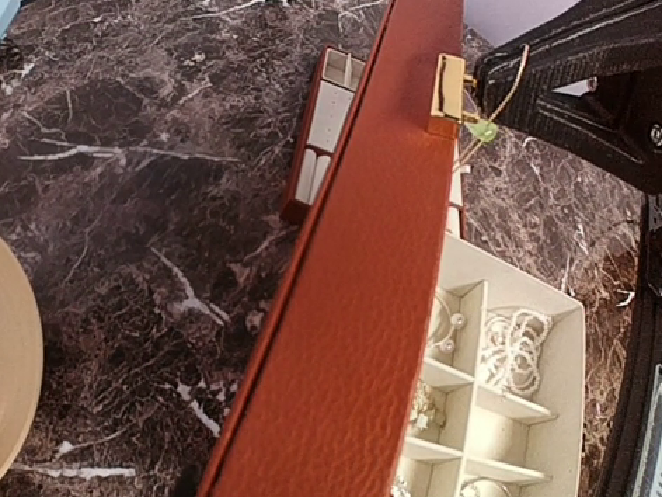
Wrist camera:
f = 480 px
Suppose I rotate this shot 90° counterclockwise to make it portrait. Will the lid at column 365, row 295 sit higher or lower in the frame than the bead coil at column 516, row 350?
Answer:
Lower.
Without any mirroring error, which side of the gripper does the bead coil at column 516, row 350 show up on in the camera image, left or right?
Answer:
Right.
